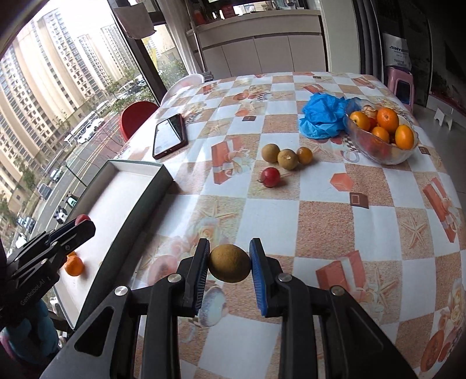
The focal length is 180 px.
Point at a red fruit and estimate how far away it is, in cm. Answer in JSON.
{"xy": [270, 177], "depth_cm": 20.3}
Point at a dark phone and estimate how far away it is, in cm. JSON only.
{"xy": [170, 136], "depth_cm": 35.7}
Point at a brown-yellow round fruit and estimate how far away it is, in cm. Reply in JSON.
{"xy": [229, 263], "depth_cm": 10.1}
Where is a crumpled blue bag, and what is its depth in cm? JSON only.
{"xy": [323, 117], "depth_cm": 22.8}
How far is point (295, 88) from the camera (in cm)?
37.1
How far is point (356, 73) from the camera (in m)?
0.868
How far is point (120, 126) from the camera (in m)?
0.821
